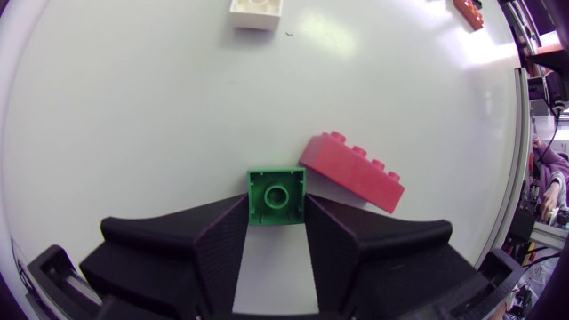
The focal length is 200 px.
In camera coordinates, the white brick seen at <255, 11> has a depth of 0.103 m.
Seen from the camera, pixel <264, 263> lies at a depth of 0.130 m.
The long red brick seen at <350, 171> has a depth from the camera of 0.102 m.
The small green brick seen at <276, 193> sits 0.105 m from the camera.
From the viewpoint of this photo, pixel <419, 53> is 0.138 m away.
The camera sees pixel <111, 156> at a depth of 0.118 m.
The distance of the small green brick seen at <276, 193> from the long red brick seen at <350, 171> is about 0.041 m.
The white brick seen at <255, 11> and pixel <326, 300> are 0.153 m apart.
